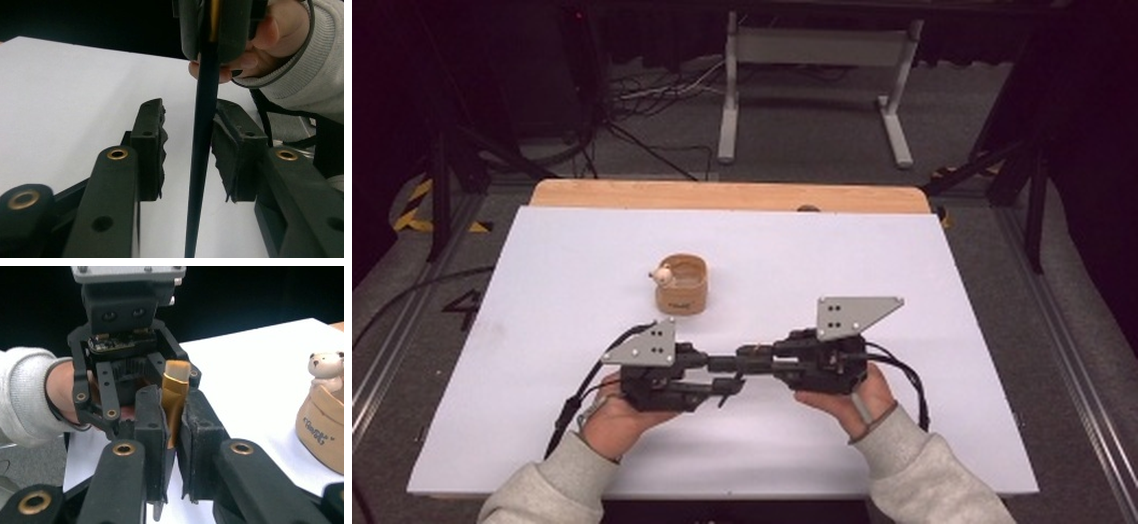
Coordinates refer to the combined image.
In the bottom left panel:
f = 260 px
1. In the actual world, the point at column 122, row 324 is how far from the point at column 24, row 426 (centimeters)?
About 16.9 cm, straight-line.
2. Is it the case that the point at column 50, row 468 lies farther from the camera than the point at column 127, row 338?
Yes
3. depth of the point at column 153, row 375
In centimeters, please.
18.5 cm from the camera.
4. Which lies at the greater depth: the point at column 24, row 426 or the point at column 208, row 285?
The point at column 208, row 285, I'd say.
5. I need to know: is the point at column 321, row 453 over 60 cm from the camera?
No
